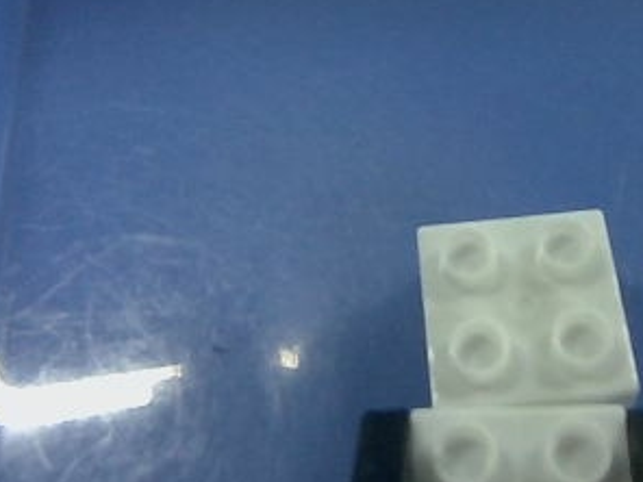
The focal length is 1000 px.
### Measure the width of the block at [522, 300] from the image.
3.1 cm

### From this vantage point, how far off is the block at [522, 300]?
16.2 cm

